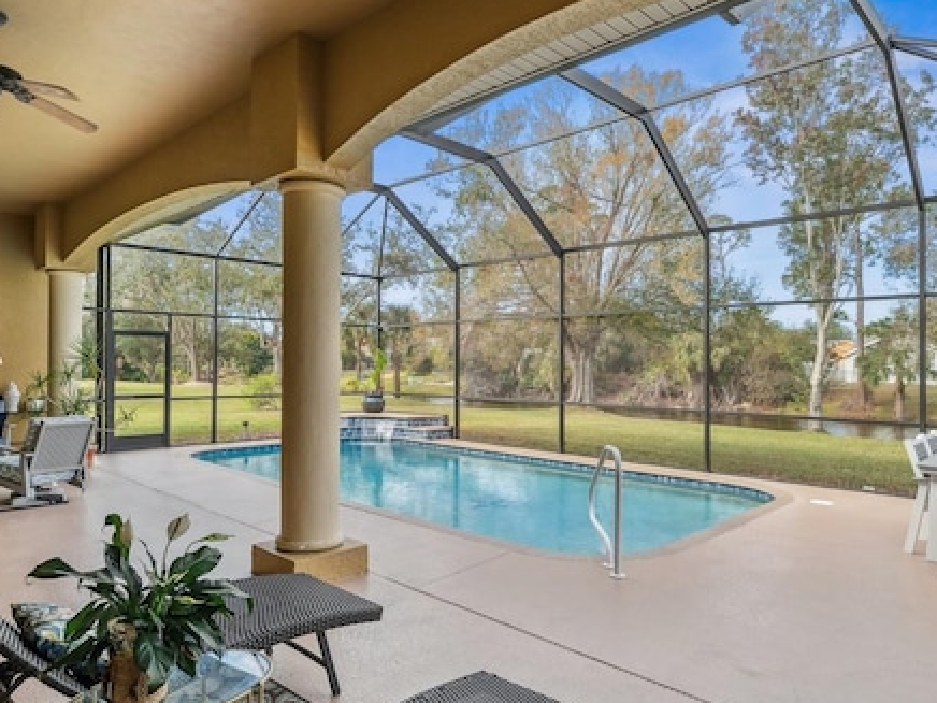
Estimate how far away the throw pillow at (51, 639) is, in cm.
230.7
